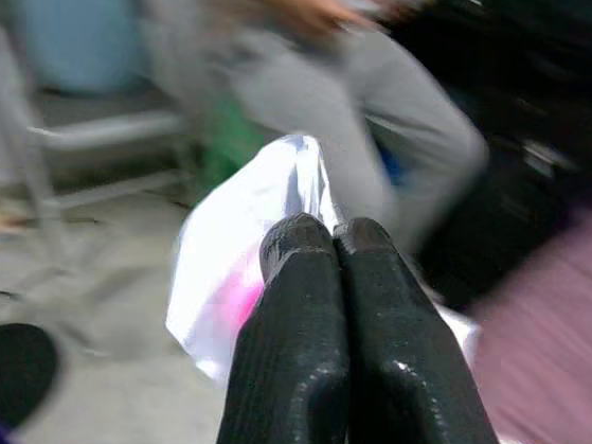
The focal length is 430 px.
1. depth from camera for the spot at (549, 317)
Report lengths in mm. No need to be exact.
around 555 mm
2. Estimate the real-world distance between the spot at (34, 4) and the spot at (588, 74). Report lengths in mm. No need to be exact.
around 1209 mm
3. How far apart, point to point, are the spot at (562, 358) and the spot at (559, 161), in mm? No need to be exact.
around 586 mm
4. Could you estimate how far the spot at (588, 74) is from the camera, in mm? No need to be exact.
around 847 mm
